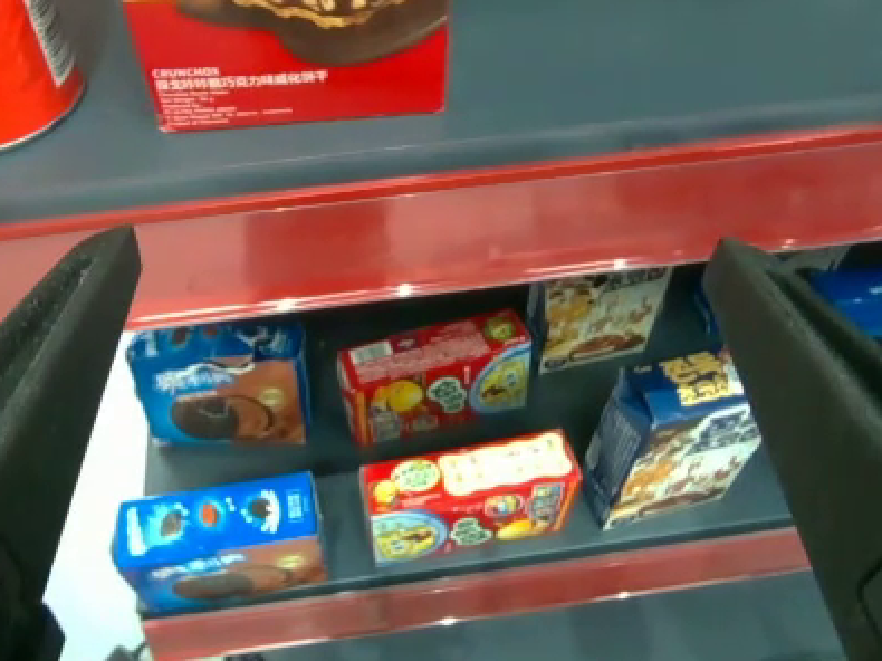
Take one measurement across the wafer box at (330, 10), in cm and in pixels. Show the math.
Actual size ~ 9.3 cm
Endpoints: (126, 10), (447, 10)
Apparent size = 447 - 126 = 321 px
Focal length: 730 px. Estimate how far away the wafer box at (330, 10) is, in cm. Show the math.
Depth = focal length * actual size / apparent size = 730 * 9.3 / 321 = 21.1 cm
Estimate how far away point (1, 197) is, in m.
0.223
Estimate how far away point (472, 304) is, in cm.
59.6
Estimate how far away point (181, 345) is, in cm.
55.0
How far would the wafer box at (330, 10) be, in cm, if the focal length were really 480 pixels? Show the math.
Depth = focal length * actual size / apparent size = 480 * 9.3 / 321 = 13.9 cm
